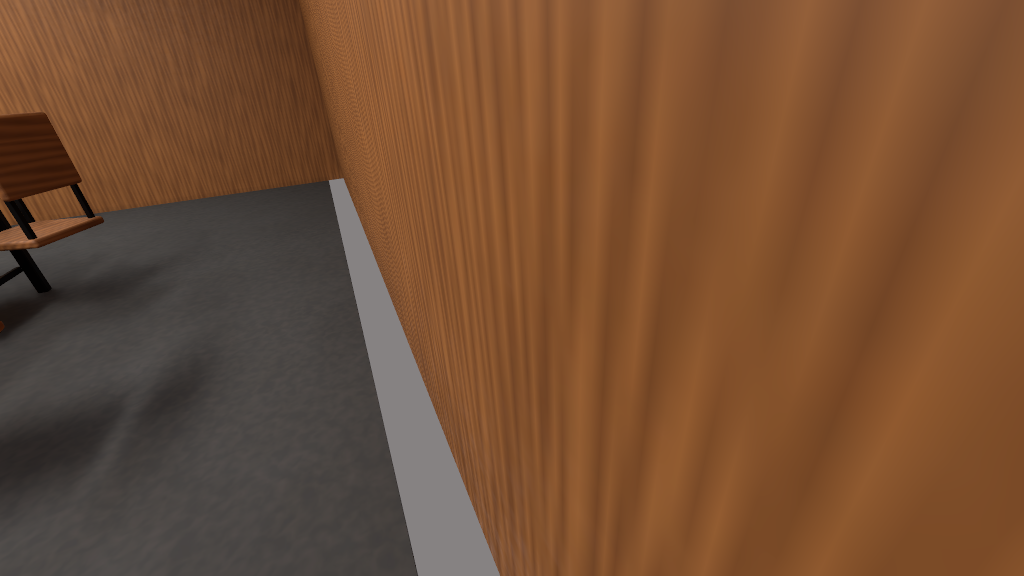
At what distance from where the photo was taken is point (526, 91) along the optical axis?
1.040 feet

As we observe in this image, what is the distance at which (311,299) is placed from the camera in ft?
8.413

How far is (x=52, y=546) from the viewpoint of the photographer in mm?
1230

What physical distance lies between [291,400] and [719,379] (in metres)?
1.908

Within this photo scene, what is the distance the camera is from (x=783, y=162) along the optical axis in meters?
0.151

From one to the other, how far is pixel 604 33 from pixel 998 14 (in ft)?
0.521

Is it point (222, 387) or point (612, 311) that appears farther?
point (222, 387)

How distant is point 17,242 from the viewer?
2304 mm

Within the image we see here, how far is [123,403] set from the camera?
1792 millimetres

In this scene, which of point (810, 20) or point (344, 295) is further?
point (344, 295)

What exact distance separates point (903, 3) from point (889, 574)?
0.630 feet

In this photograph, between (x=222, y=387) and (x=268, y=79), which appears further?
(x=268, y=79)

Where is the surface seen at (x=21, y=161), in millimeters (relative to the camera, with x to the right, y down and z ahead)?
(-2733, -705, 2274)

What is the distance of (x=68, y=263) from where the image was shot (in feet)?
11.228

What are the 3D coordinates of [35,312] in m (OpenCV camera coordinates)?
(-3.084, 0.159, 2.642)

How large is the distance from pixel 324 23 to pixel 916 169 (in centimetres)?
255.5

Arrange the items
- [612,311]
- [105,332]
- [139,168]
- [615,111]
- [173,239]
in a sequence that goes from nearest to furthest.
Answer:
[615,111] < [612,311] < [105,332] < [173,239] < [139,168]

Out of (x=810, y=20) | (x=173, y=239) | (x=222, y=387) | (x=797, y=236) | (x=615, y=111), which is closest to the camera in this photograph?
(x=810, y=20)

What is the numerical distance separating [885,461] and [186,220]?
18.505ft

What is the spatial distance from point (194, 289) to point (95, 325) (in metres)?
0.523

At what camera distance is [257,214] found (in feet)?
14.522

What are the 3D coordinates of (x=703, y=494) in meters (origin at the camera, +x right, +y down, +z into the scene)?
(0.112, 0.121, 0.239)

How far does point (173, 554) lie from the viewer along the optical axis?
1.185 metres
